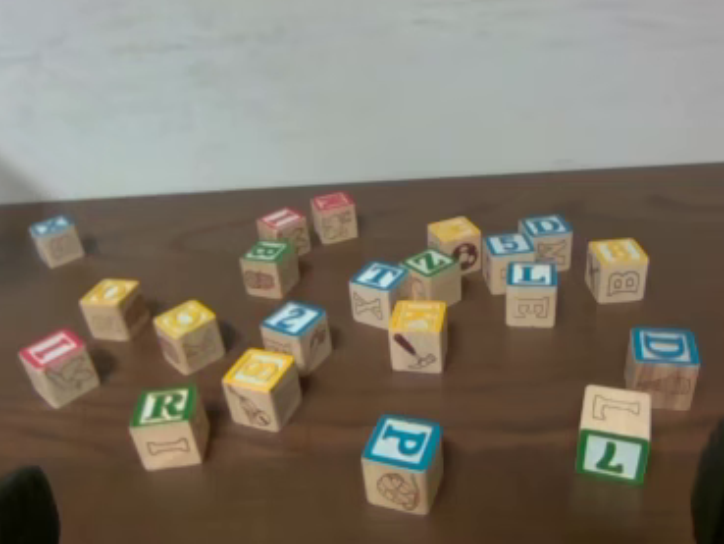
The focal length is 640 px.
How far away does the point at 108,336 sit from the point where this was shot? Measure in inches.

16.9 in.

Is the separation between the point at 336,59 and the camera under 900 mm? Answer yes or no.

Yes.

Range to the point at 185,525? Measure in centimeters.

29.5 cm.

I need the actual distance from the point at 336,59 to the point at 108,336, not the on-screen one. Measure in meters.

0.308 m.

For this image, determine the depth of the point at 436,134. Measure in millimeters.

596 mm.

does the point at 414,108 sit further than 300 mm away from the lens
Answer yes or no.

Yes.

